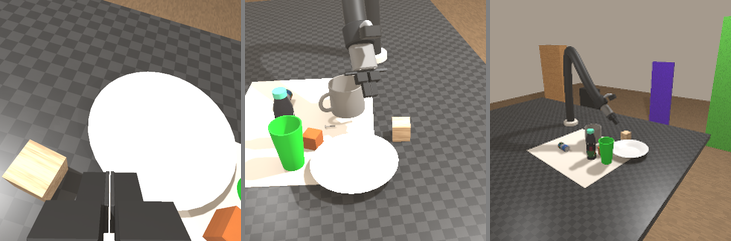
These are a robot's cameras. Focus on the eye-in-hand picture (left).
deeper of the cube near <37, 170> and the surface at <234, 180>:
the surface at <234, 180>
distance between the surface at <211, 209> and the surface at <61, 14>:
39cm
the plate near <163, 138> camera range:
26cm
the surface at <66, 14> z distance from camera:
36cm
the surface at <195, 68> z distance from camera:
35cm
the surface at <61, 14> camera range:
36cm
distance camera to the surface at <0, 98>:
25cm
